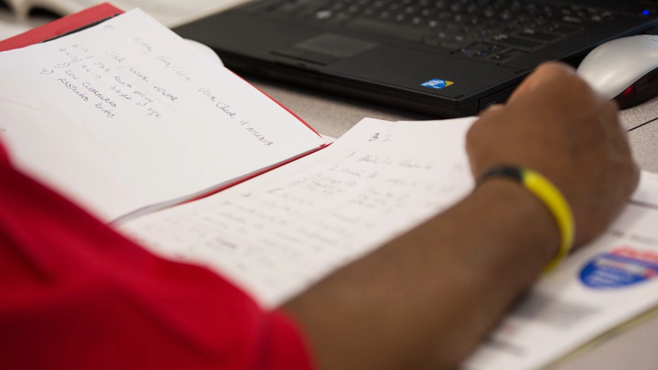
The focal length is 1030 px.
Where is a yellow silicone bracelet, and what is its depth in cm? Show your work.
Position in the image: (547, 200)
Endpoints: (512, 166), (572, 245)
Apparent span = sqrt((572 - 512)^2 + (245 - 166)^2) = 99 px
Actual span ≈ 5.0 cm
Distance = focal length * actual span / apparent span = 1030 * 5.0 / 99 = 52.0 cm
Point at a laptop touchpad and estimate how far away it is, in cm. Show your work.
Position in the image: (335, 45)
Endpoints: (295, 44), (376, 45)
Apparent span = sqrt((376 - 295)^2 + (45 - 44)^2) = 81 px
Actual span ≈ 6.5 cm
Distance = focal length * actual span / apparent span = 1030 * 6.5 / 81 = 82.7 cm
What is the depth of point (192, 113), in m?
0.701
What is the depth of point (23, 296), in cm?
43.5
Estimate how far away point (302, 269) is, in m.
0.527
